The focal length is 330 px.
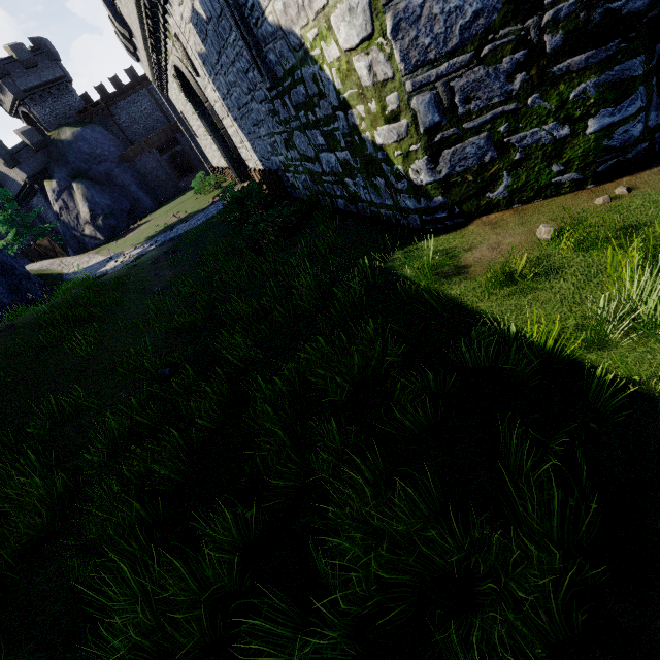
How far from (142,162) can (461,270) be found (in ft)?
138

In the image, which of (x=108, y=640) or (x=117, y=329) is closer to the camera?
(x=108, y=640)

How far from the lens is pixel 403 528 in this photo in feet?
8.58

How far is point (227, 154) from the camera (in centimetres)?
2114

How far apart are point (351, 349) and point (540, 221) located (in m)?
3.63

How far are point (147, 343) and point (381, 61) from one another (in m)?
6.62

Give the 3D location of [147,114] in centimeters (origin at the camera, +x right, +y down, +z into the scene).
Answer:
(-2206, -2606, 4000)

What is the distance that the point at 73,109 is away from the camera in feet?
117

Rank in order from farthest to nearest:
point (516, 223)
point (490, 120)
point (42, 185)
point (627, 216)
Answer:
point (42, 185) → point (516, 223) → point (490, 120) → point (627, 216)

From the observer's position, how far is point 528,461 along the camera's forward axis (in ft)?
9.12

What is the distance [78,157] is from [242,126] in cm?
3193

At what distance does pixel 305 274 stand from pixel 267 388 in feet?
10.5

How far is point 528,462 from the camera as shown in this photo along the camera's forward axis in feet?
8.54

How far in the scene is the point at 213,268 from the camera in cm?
1084

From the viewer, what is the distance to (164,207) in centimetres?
3238

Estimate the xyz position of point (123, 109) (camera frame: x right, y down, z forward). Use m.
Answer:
(-24.38, -25.96, 38.91)

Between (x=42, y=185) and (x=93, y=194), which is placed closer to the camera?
(x=93, y=194)

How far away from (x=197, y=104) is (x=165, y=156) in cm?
2115

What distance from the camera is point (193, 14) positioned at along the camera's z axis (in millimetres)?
10328

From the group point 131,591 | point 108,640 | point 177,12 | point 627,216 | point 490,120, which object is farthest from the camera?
point 177,12

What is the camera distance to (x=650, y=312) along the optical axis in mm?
3111

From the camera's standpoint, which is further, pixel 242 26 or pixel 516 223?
pixel 242 26

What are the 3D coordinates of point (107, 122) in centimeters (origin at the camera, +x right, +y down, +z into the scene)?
(-2614, -2444, 3881)
